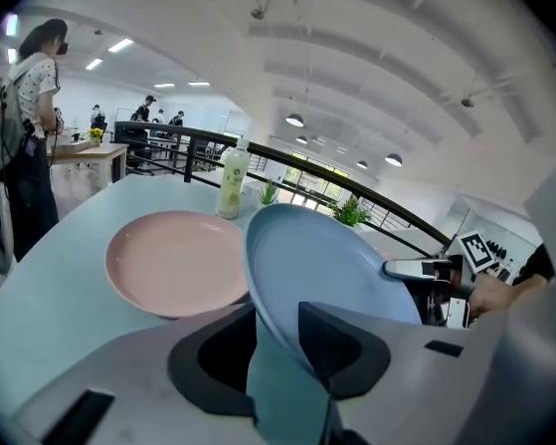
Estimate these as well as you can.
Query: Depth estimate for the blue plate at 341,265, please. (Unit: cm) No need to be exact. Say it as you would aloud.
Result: Seventeen centimetres
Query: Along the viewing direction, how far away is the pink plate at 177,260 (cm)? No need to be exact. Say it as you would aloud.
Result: Twenty-two centimetres
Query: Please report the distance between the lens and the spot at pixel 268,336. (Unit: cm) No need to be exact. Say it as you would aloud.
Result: Seventeen centimetres
